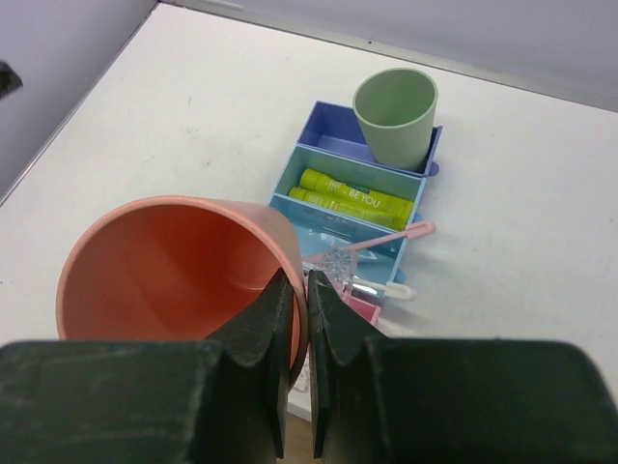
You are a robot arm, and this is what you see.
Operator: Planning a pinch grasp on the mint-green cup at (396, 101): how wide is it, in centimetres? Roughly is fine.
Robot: 9 centimetres
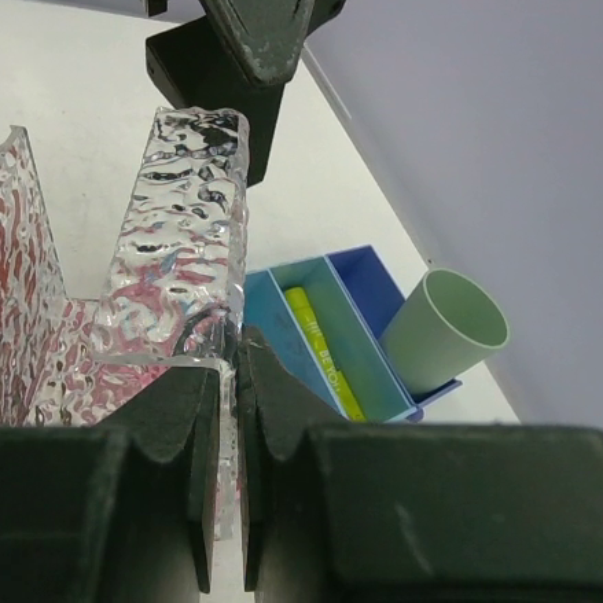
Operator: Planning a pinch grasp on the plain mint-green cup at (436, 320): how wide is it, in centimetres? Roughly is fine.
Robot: 11 centimetres
